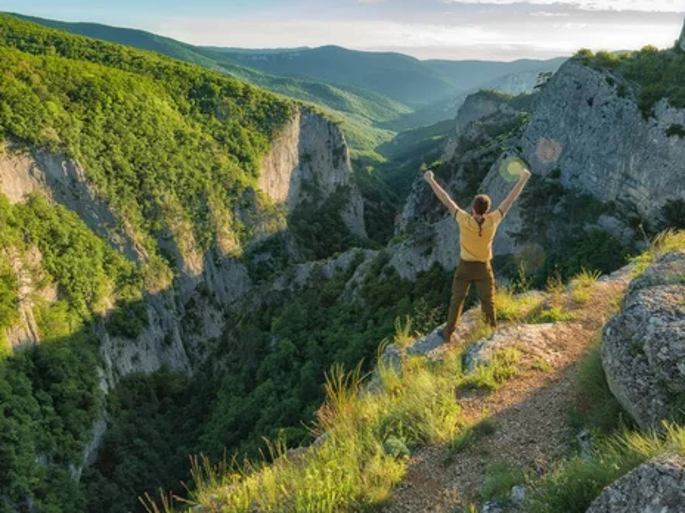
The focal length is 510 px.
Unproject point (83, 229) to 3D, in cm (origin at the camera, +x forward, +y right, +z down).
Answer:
(5723, -2822, -303)

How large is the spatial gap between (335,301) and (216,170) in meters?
42.1

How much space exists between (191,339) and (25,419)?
28394mm

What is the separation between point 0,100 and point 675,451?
6581cm

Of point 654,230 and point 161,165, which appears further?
point 161,165

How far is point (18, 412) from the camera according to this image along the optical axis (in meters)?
39.1

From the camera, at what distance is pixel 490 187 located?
132 ft

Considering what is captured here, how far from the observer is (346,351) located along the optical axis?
3588 centimetres

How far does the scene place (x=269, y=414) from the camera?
3706cm

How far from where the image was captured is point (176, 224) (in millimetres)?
70479

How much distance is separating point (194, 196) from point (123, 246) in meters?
16.0

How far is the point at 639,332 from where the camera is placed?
5725 millimetres

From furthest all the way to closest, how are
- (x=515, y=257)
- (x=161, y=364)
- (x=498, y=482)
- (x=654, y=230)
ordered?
(x=161, y=364), (x=515, y=257), (x=654, y=230), (x=498, y=482)

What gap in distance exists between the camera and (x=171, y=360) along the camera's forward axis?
62031mm

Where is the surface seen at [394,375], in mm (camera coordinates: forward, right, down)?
(8195, 852, 1909)

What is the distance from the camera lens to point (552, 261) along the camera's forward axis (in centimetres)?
3200

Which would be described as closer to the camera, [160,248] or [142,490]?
[142,490]

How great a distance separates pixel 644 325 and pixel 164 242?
2694 inches

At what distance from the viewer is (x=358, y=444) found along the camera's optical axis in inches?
251

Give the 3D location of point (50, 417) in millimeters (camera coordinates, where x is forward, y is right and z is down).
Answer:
(41391, -22639, 12563)

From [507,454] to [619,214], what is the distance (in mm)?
30312

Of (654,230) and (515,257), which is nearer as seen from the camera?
(654,230)

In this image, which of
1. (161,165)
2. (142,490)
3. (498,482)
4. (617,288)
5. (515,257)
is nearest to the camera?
(498,482)
